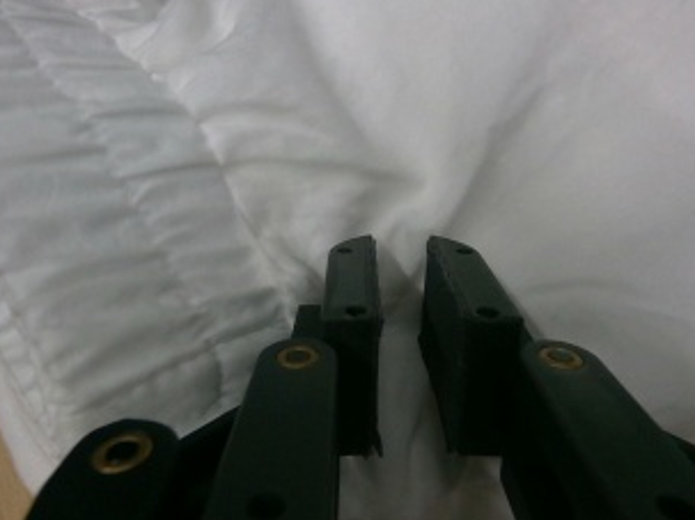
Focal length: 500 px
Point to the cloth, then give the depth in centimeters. (608, 131), 11.0 centimetres
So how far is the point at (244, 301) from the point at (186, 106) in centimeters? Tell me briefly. approx 7.9 centimetres
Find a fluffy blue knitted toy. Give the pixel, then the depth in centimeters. I can't see the fluffy blue knitted toy here.
